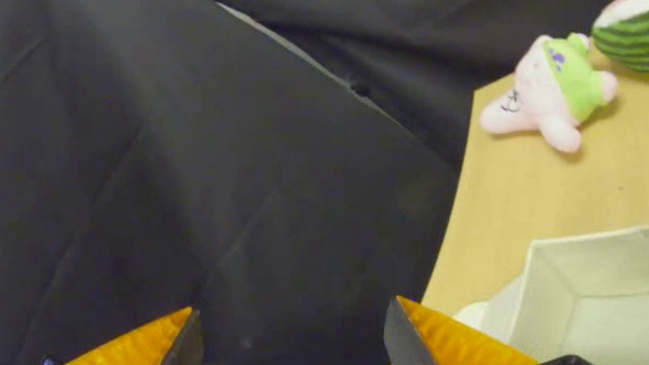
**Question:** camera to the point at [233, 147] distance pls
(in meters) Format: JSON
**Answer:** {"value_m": 0.797}

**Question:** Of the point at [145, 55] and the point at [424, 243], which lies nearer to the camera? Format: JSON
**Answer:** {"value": "point at [145, 55]"}

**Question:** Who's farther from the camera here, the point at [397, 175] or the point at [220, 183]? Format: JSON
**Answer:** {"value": "point at [397, 175]"}

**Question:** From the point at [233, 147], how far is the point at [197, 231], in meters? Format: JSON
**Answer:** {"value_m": 0.237}

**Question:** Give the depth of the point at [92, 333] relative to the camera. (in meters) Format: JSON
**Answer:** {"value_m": 0.603}

